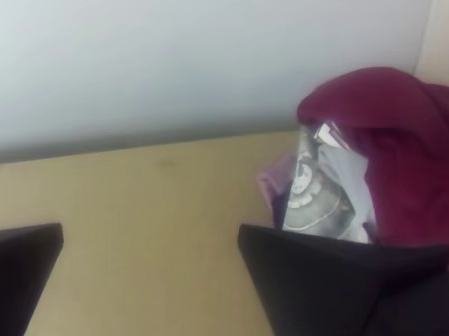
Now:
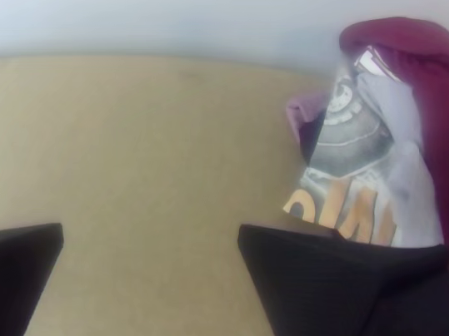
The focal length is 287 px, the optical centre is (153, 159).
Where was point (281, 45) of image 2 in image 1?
[253, 99]
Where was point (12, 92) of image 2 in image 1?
[10, 203]
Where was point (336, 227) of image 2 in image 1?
hidden
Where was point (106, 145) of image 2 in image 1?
[99, 251]
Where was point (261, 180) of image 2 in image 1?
[239, 260]
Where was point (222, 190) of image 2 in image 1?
[203, 277]
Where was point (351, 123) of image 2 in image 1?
[311, 206]
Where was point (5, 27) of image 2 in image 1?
out of view
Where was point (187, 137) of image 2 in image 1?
[169, 231]
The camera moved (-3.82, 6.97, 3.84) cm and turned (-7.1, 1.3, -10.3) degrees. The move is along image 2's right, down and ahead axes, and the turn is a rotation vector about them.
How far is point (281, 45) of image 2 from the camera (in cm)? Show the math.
Same point in image 1: (253, 99)
Lens distortion: too large to triangulate
Depth ~ 46.1 cm
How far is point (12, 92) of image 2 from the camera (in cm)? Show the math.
Same point in image 1: (10, 203)
Lens distortion: too large to triangulate
Depth ~ 35.7 cm
